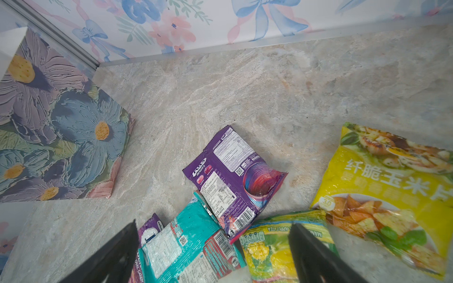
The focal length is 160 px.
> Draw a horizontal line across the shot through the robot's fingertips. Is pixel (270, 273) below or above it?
Below
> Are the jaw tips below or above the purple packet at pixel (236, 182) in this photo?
Below
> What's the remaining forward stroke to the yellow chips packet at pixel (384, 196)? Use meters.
Roughly 0.078 meters
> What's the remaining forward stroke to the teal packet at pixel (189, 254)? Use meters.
Roughly 0.088 meters
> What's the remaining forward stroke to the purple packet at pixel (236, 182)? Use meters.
Roughly 0.145 meters
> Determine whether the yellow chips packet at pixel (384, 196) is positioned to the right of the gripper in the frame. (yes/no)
Yes
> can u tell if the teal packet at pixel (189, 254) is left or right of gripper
Left
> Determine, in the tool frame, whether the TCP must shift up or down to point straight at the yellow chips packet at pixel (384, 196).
Down
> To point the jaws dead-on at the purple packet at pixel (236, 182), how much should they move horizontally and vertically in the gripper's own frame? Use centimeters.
Right by 3.9 centimeters, down by 8.7 centimeters
